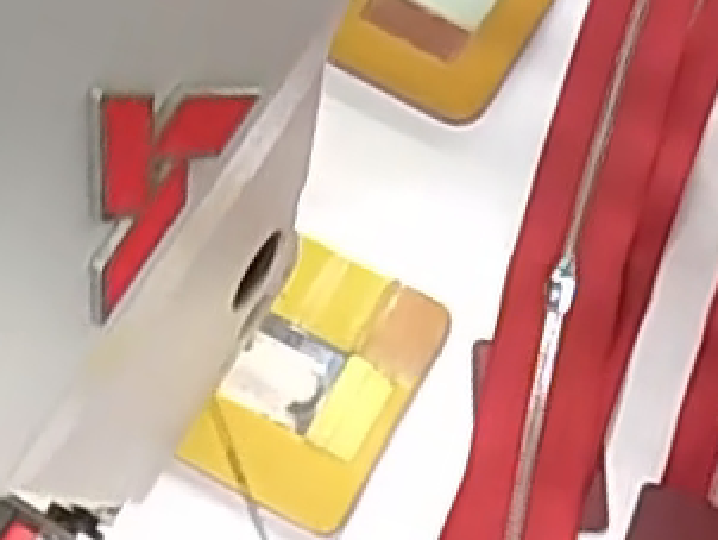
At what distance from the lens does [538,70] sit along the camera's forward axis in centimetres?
40.4

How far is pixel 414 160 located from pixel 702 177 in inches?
3.37

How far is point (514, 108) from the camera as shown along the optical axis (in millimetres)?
400

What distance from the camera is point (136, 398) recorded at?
0.883ft

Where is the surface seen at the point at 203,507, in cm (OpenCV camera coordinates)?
(-4.1, 6.3, 36.4)

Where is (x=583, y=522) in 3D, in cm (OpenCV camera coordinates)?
(6.0, 6.6, 36.1)

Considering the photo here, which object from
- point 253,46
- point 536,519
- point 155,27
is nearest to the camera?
point 155,27

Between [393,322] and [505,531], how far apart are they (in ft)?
0.209

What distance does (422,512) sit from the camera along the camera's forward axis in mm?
362

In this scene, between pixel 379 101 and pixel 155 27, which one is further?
pixel 379 101

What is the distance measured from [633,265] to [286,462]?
111mm

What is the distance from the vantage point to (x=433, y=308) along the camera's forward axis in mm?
378

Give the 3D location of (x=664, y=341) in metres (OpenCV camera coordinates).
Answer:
(0.085, 0.020, 0.374)

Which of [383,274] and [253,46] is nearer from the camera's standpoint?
[253,46]

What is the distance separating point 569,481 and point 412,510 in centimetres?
4.3

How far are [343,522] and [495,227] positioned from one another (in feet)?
0.307

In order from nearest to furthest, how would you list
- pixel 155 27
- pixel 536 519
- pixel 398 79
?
pixel 155 27 < pixel 536 519 < pixel 398 79

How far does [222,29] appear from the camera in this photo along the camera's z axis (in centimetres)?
17.5

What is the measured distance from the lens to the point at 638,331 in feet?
1.226

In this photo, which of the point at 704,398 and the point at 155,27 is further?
the point at 704,398

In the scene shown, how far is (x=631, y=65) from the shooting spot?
395 mm

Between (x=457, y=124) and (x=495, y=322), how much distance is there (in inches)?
2.49

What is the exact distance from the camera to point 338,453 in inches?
14.33
